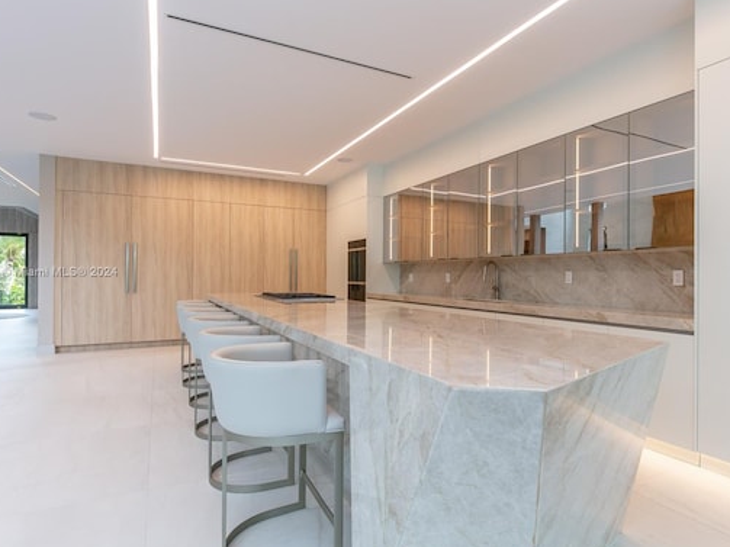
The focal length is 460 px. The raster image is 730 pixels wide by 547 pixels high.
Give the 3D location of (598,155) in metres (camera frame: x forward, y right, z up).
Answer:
(3.29, 1.74, 0.87)

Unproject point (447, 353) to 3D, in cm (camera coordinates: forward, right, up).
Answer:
(132, 24, -23)

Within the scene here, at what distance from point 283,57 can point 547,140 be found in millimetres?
2215

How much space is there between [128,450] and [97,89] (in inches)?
121

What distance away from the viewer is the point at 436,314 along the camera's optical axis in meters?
2.68

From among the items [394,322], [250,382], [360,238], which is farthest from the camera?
[360,238]

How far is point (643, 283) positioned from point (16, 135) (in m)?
6.67

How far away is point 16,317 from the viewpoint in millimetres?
11681

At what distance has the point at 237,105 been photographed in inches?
174

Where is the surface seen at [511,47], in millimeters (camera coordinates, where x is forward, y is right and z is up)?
(3168, 1040, 1599)

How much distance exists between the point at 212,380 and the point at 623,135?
306 centimetres

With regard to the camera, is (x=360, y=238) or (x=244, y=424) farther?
(x=360, y=238)

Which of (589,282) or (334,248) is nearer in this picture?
(589,282)

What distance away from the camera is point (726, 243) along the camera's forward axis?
2291 mm

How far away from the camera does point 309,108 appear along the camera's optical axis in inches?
176

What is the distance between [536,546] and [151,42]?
3.70 meters

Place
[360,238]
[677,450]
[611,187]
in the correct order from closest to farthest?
[677,450]
[611,187]
[360,238]

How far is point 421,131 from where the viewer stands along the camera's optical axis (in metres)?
5.05

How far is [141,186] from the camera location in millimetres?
6926

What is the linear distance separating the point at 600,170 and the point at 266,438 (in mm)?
2960

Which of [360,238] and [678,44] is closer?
[678,44]

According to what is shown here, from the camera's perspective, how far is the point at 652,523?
194 centimetres

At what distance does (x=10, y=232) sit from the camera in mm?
13098
